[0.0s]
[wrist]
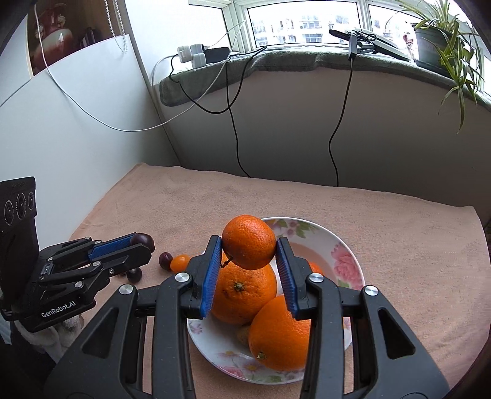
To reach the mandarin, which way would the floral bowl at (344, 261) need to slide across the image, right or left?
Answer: left
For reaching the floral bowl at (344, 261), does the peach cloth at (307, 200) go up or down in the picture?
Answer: down
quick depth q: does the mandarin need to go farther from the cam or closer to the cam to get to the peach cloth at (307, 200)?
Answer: farther
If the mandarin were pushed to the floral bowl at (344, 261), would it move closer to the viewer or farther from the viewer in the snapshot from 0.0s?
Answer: farther
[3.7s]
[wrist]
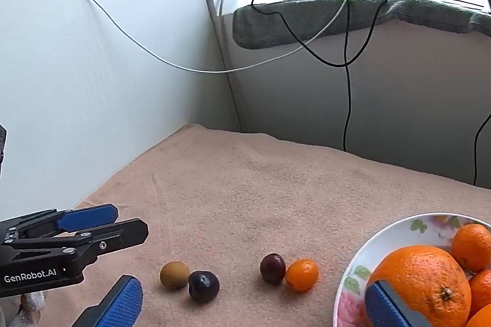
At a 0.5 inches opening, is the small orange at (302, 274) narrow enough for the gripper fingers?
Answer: No
